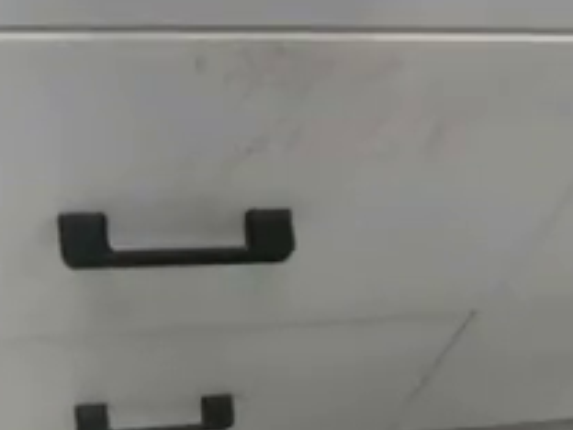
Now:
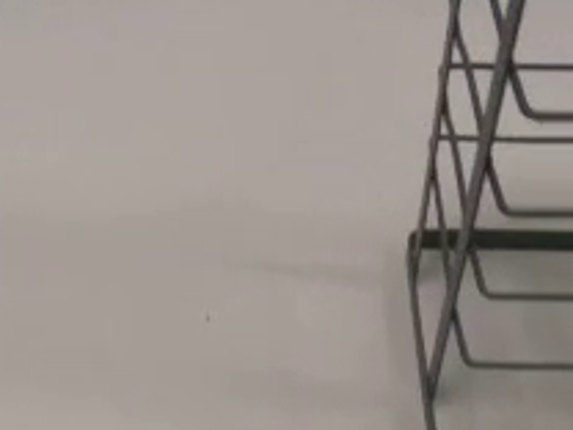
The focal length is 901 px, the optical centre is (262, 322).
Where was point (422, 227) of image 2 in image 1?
out of view
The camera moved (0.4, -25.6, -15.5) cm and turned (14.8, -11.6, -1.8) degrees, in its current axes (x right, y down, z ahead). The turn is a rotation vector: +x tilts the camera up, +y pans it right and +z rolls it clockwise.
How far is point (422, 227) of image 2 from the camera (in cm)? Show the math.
In image 1: out of view, so can't triangulate
Estimated depth ≈ 41.9 cm
